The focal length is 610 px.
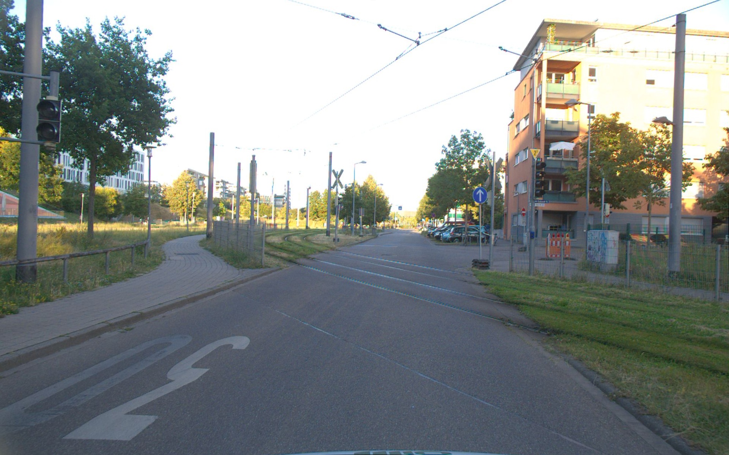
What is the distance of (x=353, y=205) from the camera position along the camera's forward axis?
66.5 meters

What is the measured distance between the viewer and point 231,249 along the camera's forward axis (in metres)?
22.5

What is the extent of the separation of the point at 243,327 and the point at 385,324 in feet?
7.01

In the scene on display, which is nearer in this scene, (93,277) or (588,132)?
(93,277)

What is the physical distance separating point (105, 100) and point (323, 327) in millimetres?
23089

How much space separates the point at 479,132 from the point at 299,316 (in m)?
43.0

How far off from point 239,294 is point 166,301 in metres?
2.23

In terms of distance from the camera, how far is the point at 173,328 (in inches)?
346

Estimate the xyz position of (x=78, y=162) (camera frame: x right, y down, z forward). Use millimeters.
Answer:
(-13201, -2621, 27668)

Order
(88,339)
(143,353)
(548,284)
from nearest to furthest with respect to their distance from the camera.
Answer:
(143,353), (88,339), (548,284)

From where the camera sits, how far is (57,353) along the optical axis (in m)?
7.14

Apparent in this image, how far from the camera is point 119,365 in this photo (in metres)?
6.56

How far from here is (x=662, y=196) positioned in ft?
162

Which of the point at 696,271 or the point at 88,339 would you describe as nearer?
the point at 88,339

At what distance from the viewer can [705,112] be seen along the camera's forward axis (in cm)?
4992

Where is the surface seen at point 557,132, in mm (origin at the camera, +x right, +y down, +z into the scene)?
(14754, -6899, 48482)

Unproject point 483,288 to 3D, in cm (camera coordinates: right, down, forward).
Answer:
(277, 153, 1510)

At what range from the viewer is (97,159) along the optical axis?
98.6ft

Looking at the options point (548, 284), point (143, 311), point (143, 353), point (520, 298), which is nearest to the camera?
point (143, 353)

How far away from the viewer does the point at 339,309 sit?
35.2 ft

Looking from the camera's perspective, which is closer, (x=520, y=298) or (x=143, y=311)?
(x=143, y=311)

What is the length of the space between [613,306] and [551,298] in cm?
132

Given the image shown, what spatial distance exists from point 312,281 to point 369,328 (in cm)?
688
